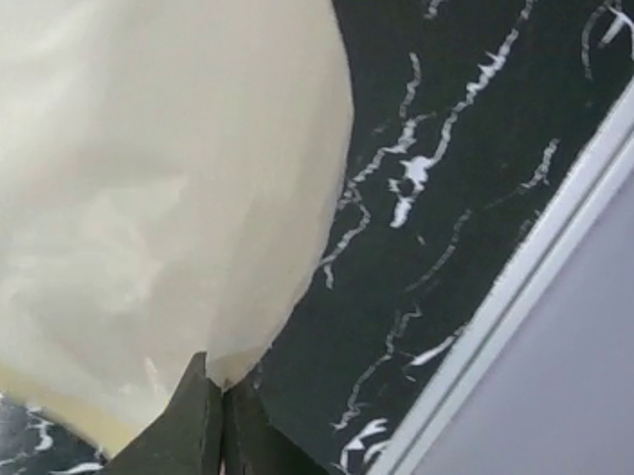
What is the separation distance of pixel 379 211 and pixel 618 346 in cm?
12.7

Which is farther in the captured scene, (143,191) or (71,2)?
(143,191)

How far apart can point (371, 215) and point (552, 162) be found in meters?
0.061

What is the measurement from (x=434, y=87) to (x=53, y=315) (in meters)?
0.135

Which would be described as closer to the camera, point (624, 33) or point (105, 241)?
point (105, 241)

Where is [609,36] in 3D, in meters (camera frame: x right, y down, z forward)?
(0.085, -0.058, 0.222)

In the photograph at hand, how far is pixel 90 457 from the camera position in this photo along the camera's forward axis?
285mm

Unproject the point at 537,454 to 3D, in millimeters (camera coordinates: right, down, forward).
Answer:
(101, 100, 333)

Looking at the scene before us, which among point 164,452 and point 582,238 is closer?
point 164,452

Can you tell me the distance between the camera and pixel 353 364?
0.280 m

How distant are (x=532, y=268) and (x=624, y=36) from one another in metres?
0.085

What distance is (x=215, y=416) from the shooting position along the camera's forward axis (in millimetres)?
107

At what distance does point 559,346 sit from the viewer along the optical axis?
29.5 centimetres

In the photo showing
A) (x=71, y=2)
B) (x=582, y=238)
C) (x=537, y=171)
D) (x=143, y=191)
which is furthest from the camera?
(x=582, y=238)

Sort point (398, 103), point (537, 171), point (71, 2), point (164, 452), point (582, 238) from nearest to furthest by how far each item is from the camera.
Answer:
point (164, 452) → point (71, 2) → point (398, 103) → point (537, 171) → point (582, 238)

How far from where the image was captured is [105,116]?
0.612ft

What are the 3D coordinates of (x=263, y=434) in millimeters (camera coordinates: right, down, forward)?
(-8, 28, 99)

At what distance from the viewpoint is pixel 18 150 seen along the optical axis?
0.188 meters

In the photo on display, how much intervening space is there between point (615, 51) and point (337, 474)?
0.204 metres

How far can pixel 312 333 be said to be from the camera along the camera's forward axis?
0.267 metres

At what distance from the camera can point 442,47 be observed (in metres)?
0.213

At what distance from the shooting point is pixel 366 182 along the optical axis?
23.4cm

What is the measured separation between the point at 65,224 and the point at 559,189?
0.163 metres
